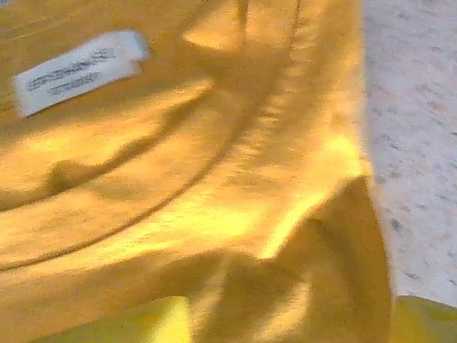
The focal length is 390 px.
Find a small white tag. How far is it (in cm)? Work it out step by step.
Location: (79, 69)
Endpoints: (15, 94), (145, 42)
Apparent span = √((145 - 15)² + (94 - 42)²) = 140 px
Physical span ≈ 6.2 cm
Distance = focal length × physical span / apparent span = 390 × 6.2 / 140 = 17.3 cm
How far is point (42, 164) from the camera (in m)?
0.169
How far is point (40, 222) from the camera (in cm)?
17.0
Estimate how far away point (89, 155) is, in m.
0.166
